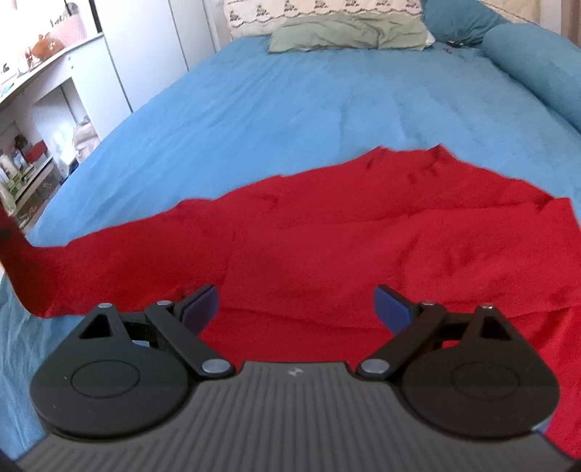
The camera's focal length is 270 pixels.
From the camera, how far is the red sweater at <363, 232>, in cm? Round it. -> around 24 cm
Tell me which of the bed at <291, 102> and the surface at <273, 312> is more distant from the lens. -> the bed at <291, 102>
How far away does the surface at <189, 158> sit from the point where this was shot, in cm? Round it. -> around 38 cm
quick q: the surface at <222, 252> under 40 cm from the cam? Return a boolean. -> true
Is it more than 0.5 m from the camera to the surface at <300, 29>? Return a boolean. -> true
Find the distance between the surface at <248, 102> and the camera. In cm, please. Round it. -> around 51 cm
